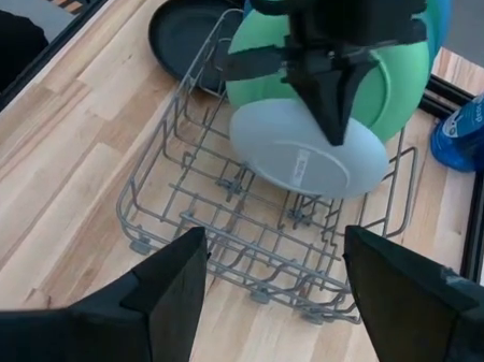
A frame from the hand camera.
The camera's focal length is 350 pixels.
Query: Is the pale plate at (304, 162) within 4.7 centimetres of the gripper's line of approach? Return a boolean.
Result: False
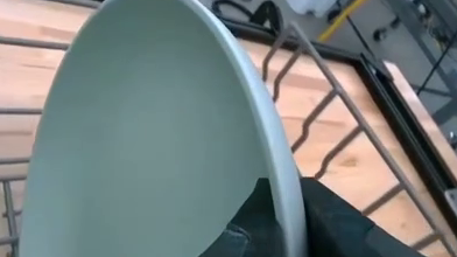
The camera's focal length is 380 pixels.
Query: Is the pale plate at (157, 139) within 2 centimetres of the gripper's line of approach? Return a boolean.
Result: False
